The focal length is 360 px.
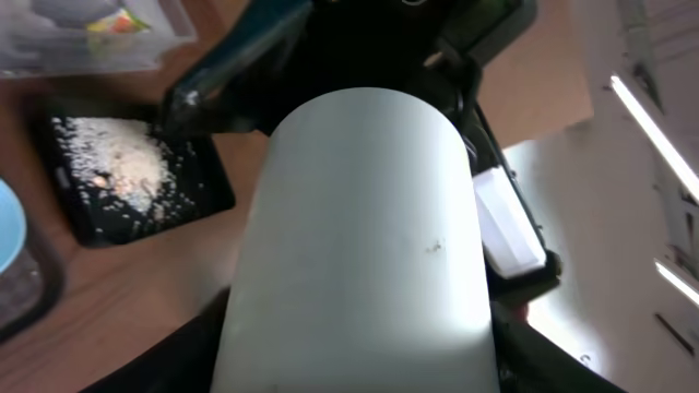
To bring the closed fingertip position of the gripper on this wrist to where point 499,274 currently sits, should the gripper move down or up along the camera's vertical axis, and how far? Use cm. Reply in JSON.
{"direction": "down", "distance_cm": 4.9}

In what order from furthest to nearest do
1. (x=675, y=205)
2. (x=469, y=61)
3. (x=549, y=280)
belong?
1. (x=675, y=205)
2. (x=549, y=280)
3. (x=469, y=61)

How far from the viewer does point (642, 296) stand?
3348 millimetres

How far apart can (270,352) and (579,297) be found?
418.0 centimetres

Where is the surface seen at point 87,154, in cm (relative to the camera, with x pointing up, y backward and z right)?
(5.4, -44.4, -33.4)

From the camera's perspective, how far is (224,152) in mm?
732

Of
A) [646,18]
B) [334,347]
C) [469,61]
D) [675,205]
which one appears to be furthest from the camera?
[675,205]

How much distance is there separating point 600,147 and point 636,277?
1.327 meters

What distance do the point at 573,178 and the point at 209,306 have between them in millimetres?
3440

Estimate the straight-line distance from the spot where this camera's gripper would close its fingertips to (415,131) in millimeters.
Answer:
55

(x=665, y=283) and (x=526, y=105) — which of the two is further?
(x=665, y=283)

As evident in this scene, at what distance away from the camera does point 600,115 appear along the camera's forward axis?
2988 mm

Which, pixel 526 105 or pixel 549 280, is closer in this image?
pixel 549 280

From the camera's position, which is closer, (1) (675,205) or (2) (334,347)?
(2) (334,347)

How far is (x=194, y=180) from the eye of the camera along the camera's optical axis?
61.2 centimetres

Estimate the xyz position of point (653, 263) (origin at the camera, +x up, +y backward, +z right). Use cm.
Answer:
(-61.6, -325.3, 279.4)

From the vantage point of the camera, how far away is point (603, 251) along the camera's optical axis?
10.833ft

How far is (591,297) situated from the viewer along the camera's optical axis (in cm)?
344.1

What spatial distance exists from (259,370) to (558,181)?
364.9 cm

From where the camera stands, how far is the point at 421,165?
90mm

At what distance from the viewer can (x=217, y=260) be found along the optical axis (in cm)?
60.5

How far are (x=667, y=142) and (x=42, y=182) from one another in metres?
3.775

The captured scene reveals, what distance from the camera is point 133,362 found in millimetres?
61

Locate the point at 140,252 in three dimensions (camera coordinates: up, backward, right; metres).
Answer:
(-0.074, -0.471, -0.283)

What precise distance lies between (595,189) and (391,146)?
3.761m

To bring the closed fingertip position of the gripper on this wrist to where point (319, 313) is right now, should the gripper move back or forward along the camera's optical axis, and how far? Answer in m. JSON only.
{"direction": "back", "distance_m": 0.027}

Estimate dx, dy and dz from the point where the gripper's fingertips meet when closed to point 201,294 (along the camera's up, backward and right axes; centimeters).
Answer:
(-11.6, -45.1, -23.2)
